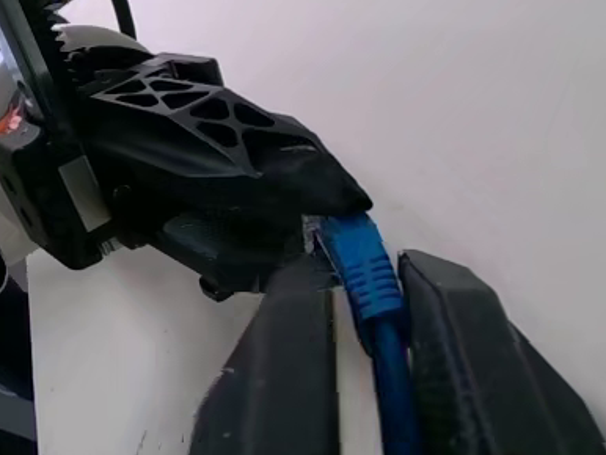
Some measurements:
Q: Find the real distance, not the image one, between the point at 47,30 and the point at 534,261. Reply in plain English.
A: The direct distance between the point at 47,30 and the point at 534,261 works out to 14.6 centimetres.
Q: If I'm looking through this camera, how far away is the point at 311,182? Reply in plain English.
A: The distance between the lens and the point at 311,182 is 10.7 centimetres.
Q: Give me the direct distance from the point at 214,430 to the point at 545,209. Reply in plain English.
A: A straight line from the point at 214,430 to the point at 545,209 would be 16.1 centimetres long.
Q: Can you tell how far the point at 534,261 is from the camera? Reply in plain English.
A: Along the camera's viewing axis, the point at 534,261 is 18.6 centimetres out.
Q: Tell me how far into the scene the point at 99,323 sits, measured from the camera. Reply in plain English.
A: From the lens, the point at 99,323 is about 27.1 centimetres away.
